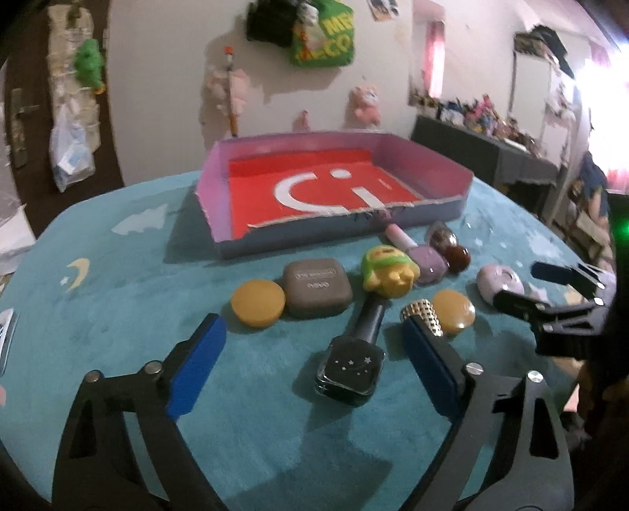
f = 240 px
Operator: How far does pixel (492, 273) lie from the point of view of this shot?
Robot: Around 17.2 cm.
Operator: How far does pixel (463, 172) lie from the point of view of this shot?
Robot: Around 26.5 cm.
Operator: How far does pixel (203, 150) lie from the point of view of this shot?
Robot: Around 111.8 cm.
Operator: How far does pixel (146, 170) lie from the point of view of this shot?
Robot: Around 105.6 cm.
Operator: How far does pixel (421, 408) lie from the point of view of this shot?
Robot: Around 11.2 cm.
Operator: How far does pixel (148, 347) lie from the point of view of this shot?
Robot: Around 13.6 cm.
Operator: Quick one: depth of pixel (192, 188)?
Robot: 34.9 cm or so.
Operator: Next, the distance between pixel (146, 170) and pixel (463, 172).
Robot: That's roughly 140.9 cm.
